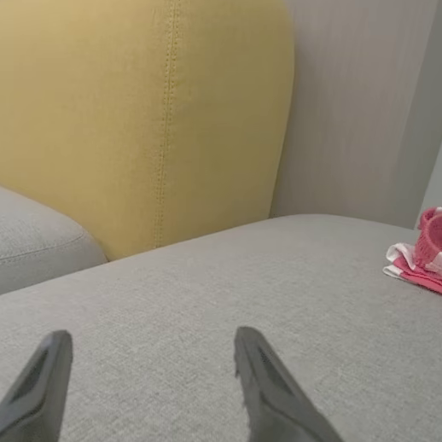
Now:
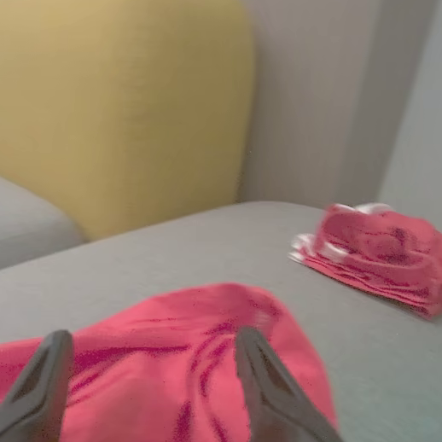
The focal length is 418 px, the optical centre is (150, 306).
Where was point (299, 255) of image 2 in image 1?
[396, 269]
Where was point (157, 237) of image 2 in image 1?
[210, 250]
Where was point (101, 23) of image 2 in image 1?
[133, 11]
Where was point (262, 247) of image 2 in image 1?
[342, 261]
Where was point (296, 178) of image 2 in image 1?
[340, 190]
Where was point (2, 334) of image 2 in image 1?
hidden
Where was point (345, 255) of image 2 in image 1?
out of view
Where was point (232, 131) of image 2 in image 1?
[270, 138]
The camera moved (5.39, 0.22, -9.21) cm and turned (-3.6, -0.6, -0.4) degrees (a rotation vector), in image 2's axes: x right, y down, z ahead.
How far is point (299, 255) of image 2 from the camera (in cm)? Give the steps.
Match in image 1: (396, 269)
Lens distortion: small
Corrected for the turn = (396, 269) rotated by (3.6, 0.6, 0.4) degrees = (404, 244)
Shift in x = 404 - 299 = 105 px
Pixels from centre = 404 - 150 = 254 px
Depth = (focal length · move right - pixels from centre · move ahead) / shift = (418 · 5.39 - 254 · (-9.21)) / 105 = (2253.02 - (-2339.34)) / 105 = 4592.36 / 105 = 43.7 cm
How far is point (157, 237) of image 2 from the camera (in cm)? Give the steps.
Match in image 1: (210, 250)
Lens distortion: small
Corrected for the turn = (210, 250) rotated by (3.6, 0.6, 0.4) degrees = (216, 223)
Shift in x = 216 - 157 = 59 px
Pixels from centre = 216 - 150 = 66 px
Depth = (focal length · move right - pixels from centre · move ahead) / shift = (418 · 5.39 - 66 · (-9.21)) / 59 = (2253.02 - (-607.86)) / 59 = 2860.88 / 59 = 48.5 cm
